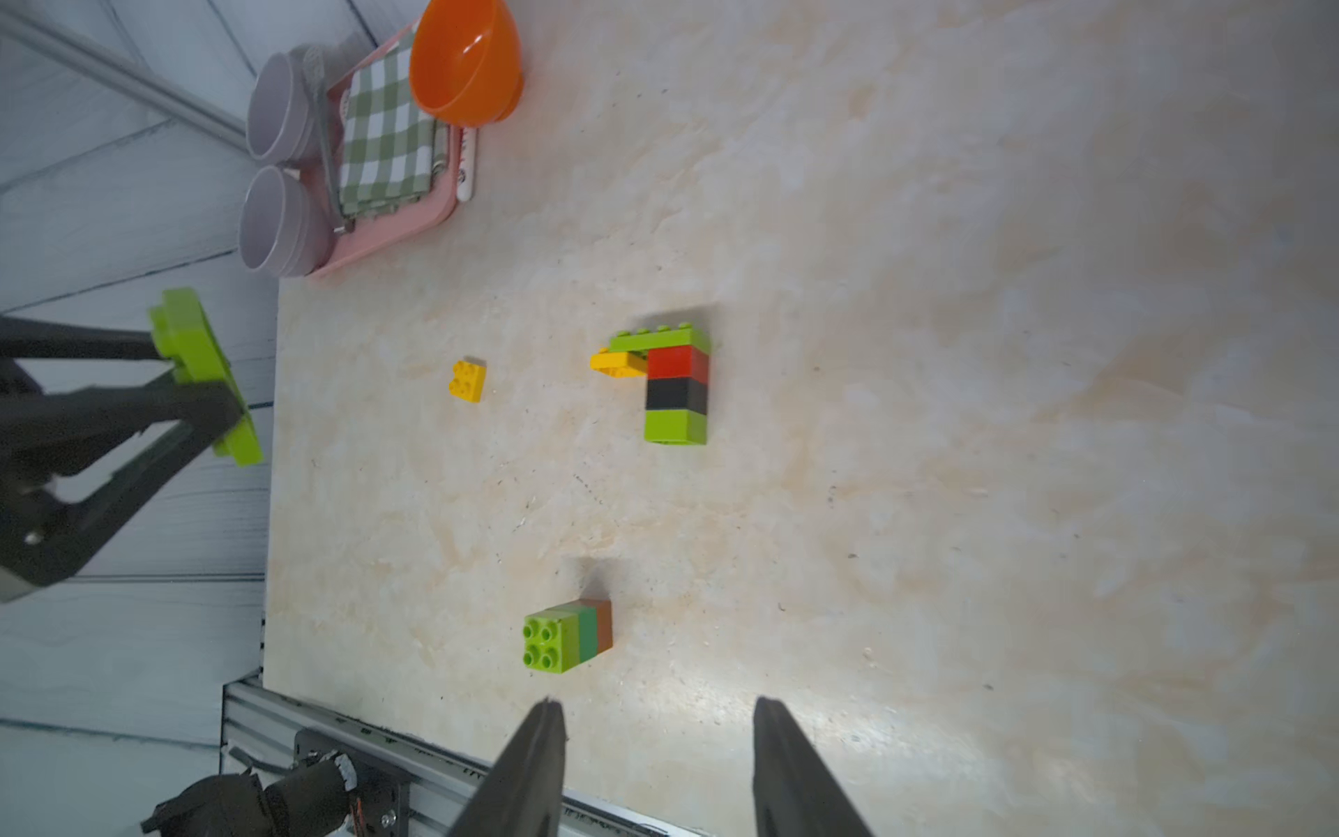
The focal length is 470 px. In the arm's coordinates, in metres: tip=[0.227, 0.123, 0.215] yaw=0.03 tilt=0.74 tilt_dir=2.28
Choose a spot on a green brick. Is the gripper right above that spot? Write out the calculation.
Green brick: pixel (685, 335)
Where the gripper would land: (841, 568)
Gap right in the image ≈ -0.085 m
Gap up in the image ≈ 0.133 m
Image right, in the arm's axes = (cos(yaw), sin(yaw)) = (cos(0.03), sin(0.03)) = (1.000, 0.030)
Image up, in the arm's axes = (-sin(yaw), cos(yaw)) = (-0.030, 1.000)
Move = gap right × image right + gap up × image up = -0.085 × (1.000, 0.030) + 0.133 × (-0.030, 1.000) = (-0.089, 0.130) m
Goal = tip + move = (0.227, 0.123) + (-0.089, 0.130) = (0.138, 0.253) m
Distance to move = √((-0.089)² + 0.130²) = 0.158 m
Lined up (within 0.02 m)? 0.158 ≥ 0.02, so no
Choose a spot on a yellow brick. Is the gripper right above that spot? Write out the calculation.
Yellow brick: pixel (467, 385)
Where the gripper would land: (841, 568)
Gap right in the image ≈ -0.318 m
Gap up in the image ≈ 0.130 m
Image right, in the arm's axes = (cos(yaw), sin(yaw)) = (cos(0.03), sin(0.03)) = (1.000, 0.030)
Image up, in the arm's axes = (-sin(yaw), cos(yaw)) = (-0.030, 1.000)
Move = gap right × image right + gap up × image up = -0.318 × (1.000, 0.030) + 0.130 × (-0.030, 1.000) = (-0.322, 0.120) m
Goal = tip + move = (0.227, 0.123) + (-0.322, 0.120) = (-0.095, 0.243) m
Distance to move = √((-0.322)² + 0.120²) = 0.344 m
Lined up (within 0.02 m)? 0.344 ≥ 0.02, so no
